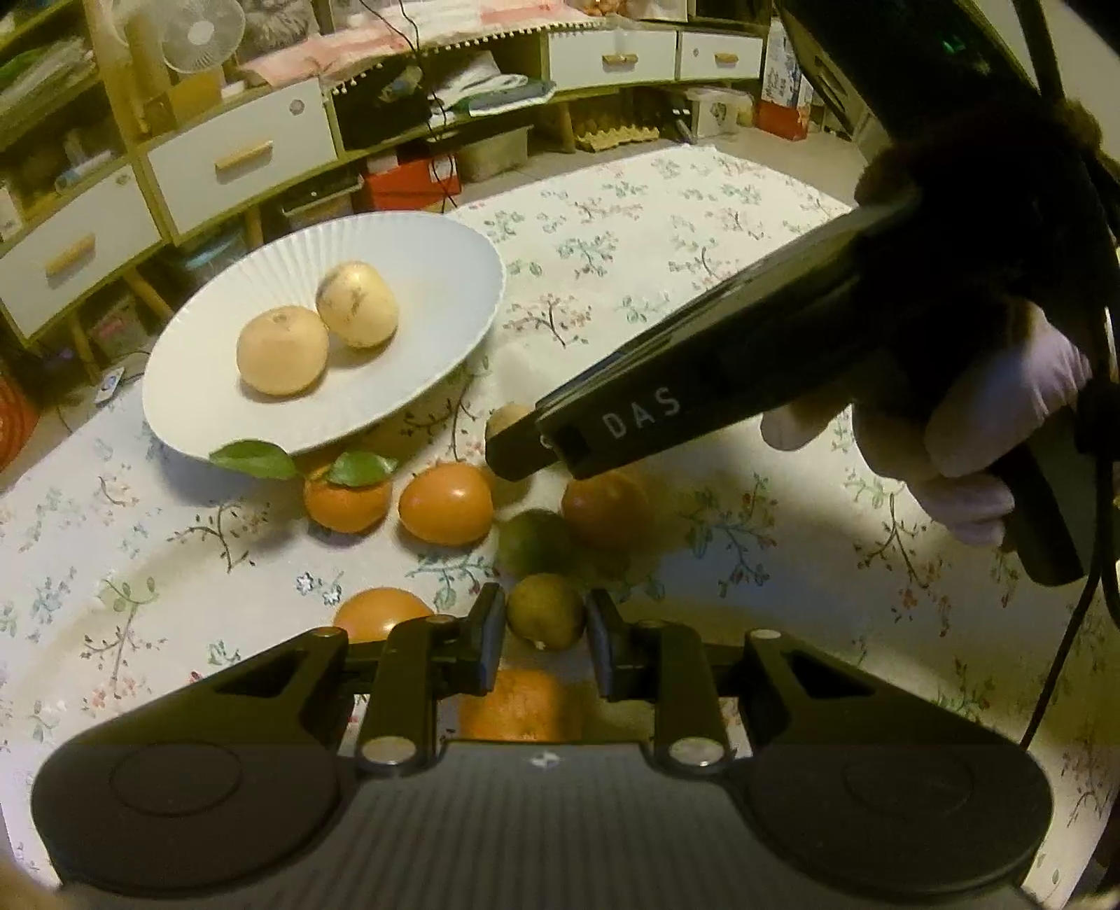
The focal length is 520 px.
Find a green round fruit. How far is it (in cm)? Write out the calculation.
Pixel: (546, 605)
Endpoints: (545, 573), (545, 649)
Size in pixels = 649 − 573 = 76 px
Actual size ≈ 2.4 cm
Depth = focal length × actual size / size in pixels = 520 × 2.4 / 76 = 16.4 cm
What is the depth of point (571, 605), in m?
0.154
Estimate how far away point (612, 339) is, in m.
0.272
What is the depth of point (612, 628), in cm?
11.8
